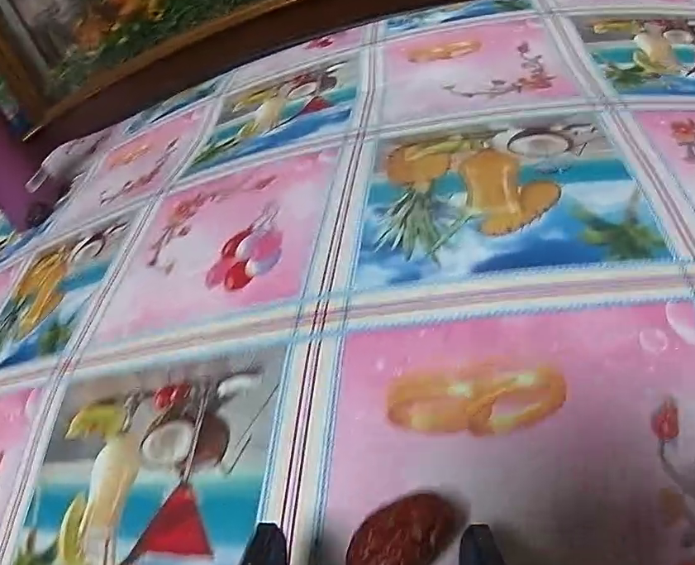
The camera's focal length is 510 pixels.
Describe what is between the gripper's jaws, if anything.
a wrinkled, dark red, oval item
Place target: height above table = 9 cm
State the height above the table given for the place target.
The place target is 9 cm above the table.
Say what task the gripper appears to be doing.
picking up or placing a small item
How far is the dark red date located at (400, 526) located from the spot at pixel (95, 385)? Roughly is fine.
roughly 156 millimetres
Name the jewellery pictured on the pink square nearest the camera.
two interlocking gold rings
